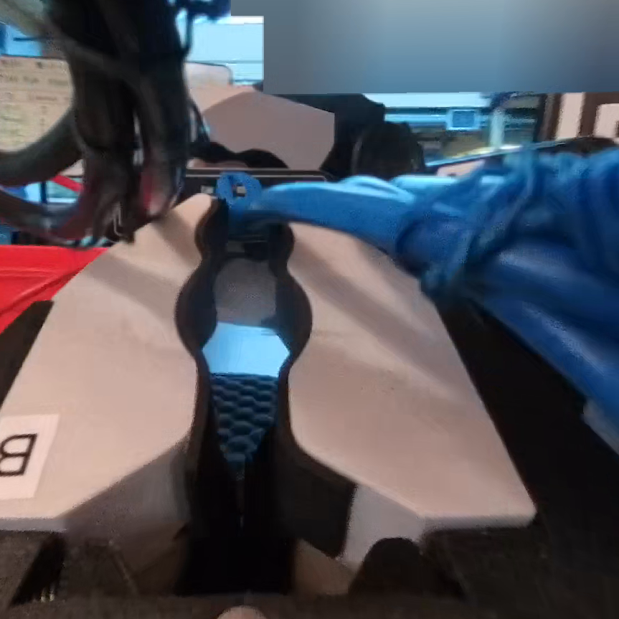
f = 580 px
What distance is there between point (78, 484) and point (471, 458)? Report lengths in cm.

Roughly 4.6 cm in a straight line.

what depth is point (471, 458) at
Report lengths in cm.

Maybe 7.4 cm.

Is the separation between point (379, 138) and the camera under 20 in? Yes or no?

yes

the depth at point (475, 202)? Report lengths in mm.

It's 85 mm away.

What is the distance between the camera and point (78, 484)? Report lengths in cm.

It's 6.7 cm away.

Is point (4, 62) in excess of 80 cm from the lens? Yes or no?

yes

